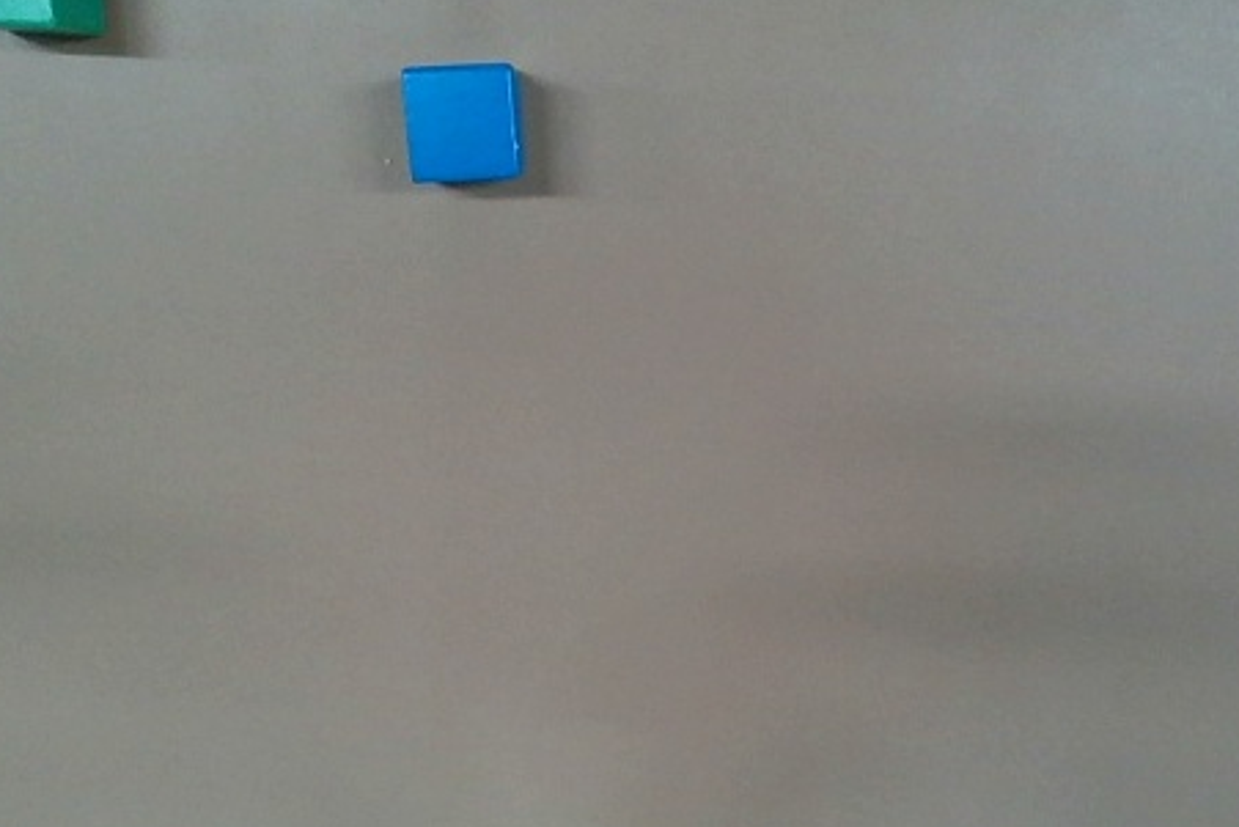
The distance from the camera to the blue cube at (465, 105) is 48 cm.
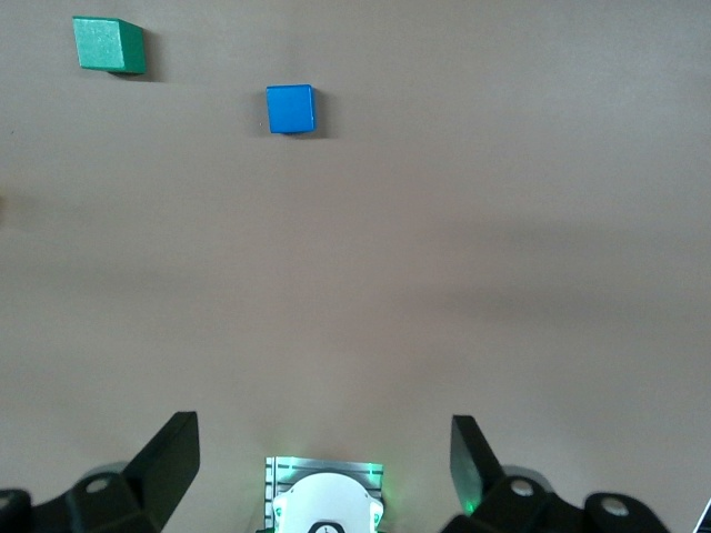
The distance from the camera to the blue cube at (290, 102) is 47 cm.
